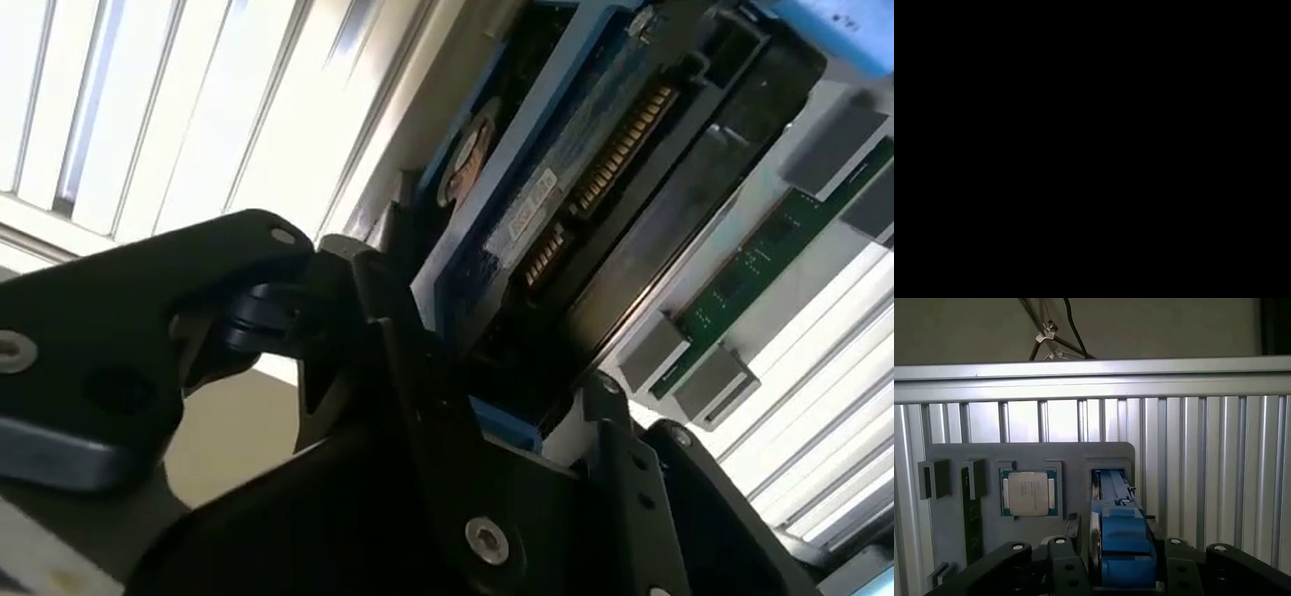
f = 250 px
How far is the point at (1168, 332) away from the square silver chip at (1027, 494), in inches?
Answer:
39 inches
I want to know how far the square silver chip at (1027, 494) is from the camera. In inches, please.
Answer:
9 inches
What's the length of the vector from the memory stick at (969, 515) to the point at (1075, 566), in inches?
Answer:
7 inches
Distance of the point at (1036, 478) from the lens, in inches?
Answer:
9 inches
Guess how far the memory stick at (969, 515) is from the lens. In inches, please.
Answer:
9 inches
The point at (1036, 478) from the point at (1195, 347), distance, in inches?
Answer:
40 inches
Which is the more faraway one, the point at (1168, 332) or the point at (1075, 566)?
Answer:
The point at (1168, 332)
